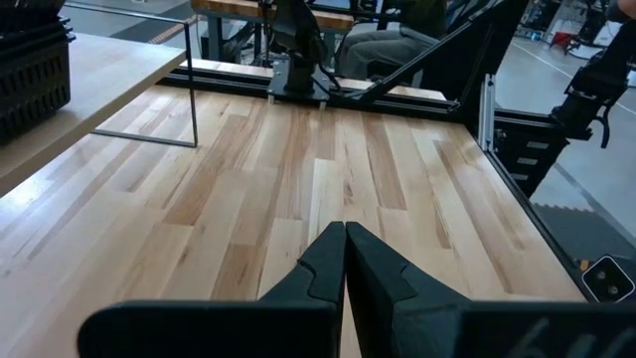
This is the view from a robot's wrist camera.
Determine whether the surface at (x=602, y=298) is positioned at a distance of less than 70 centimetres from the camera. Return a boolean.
true
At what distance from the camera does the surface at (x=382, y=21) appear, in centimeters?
183.1 centimetres
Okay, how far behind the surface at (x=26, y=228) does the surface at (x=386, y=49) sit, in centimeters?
152.8 centimetres
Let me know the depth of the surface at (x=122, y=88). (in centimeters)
30.9 centimetres
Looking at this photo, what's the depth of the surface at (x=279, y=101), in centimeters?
67.8 centimetres
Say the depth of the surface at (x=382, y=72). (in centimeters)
195.7 centimetres
